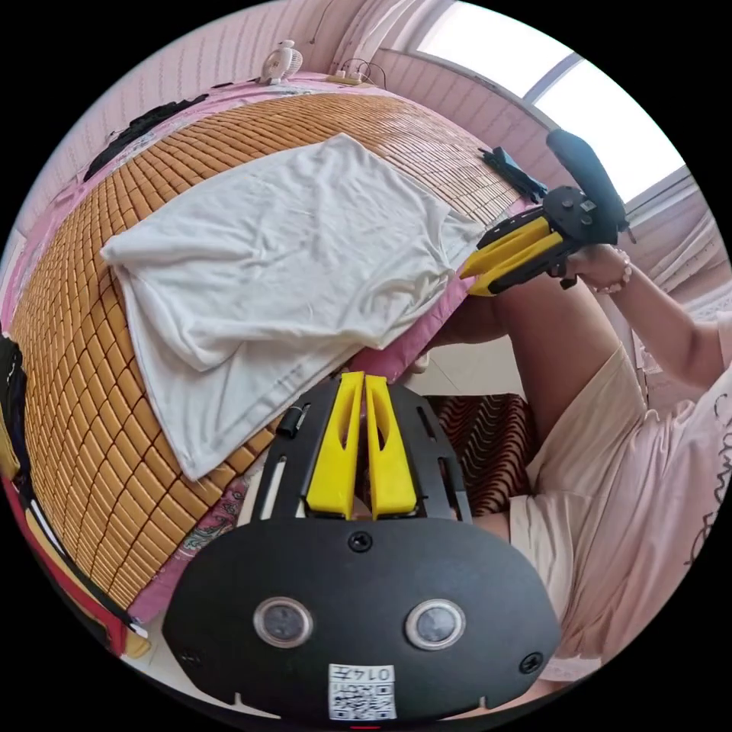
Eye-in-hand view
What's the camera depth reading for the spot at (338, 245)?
23.2 centimeters.
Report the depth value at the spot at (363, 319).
22.2 centimeters.
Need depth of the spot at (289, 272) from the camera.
20.9 centimeters.
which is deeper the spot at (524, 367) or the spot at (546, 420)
The spot at (524, 367).
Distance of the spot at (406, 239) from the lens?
26.3 centimeters.
